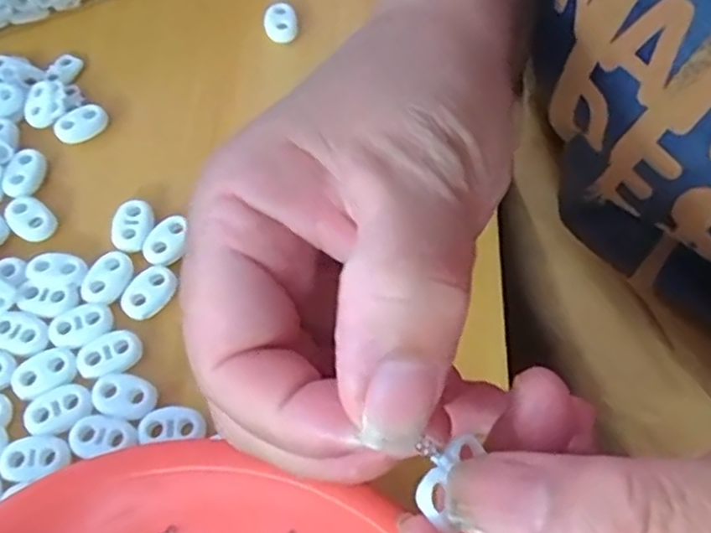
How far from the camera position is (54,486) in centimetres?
19.6

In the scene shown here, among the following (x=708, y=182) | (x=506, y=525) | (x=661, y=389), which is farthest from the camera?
(x=661, y=389)

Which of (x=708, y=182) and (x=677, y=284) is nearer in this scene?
(x=708, y=182)

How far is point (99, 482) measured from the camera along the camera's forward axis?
0.199 m

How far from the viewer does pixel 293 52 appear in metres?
0.309

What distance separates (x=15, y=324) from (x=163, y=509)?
92mm

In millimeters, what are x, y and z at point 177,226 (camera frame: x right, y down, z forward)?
(-69, -15, 256)

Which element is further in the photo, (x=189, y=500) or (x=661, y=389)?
(x=661, y=389)

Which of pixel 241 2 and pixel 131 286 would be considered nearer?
pixel 131 286

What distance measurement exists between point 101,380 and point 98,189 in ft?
0.281

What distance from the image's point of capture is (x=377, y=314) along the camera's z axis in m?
0.113

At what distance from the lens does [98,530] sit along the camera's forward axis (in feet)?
0.657

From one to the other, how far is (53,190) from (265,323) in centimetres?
18.6

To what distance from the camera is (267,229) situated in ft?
0.432

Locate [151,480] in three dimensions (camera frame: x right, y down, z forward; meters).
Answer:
(-0.062, 0.065, 0.201)

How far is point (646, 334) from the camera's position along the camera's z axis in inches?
9.40

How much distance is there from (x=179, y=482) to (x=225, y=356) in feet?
0.313

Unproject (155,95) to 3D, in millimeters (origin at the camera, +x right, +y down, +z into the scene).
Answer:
(-90, -77, 298)

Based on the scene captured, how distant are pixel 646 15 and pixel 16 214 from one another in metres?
0.234

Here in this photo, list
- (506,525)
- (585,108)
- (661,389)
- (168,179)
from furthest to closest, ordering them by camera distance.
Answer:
(168,179) > (661,389) > (585,108) > (506,525)

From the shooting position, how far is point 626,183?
0.637 feet

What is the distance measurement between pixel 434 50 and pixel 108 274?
159mm

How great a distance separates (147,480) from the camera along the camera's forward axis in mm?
201
